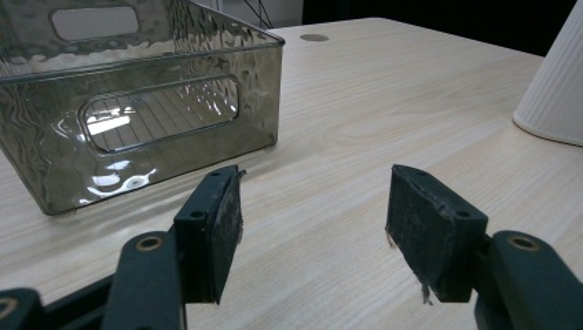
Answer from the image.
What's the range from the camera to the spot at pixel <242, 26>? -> 8.6 inches
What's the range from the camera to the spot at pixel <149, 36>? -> 13.7 inches
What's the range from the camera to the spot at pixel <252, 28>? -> 8.2 inches
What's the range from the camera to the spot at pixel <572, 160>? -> 9.4 inches
